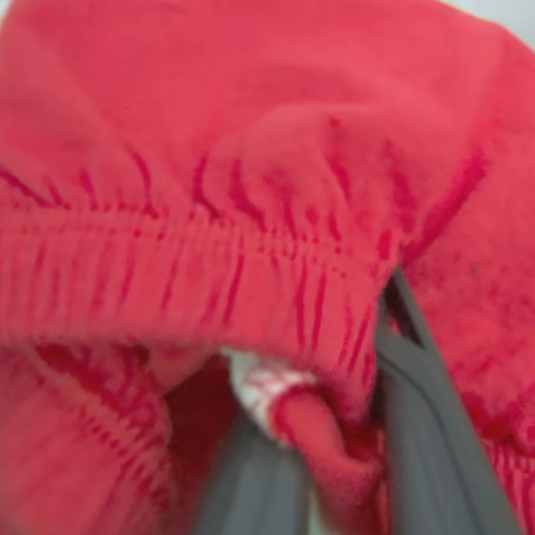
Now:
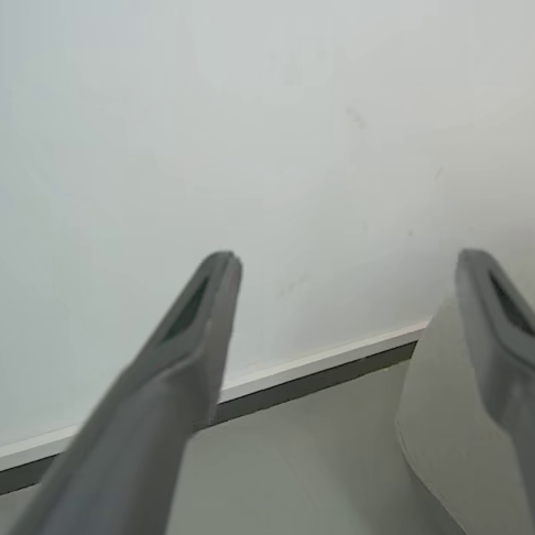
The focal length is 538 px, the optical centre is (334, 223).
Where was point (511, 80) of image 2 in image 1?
out of view
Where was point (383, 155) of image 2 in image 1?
out of view
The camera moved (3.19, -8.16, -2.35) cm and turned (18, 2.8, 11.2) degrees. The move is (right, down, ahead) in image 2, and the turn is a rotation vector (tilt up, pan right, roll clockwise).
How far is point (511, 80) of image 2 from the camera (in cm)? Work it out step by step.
Same point in image 1: out of view, so can't triangulate
Depth by eye ≈ 77.7 cm
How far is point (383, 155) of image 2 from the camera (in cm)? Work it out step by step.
Same point in image 1: out of view, so can't triangulate
Depth by eye ≈ 71.1 cm
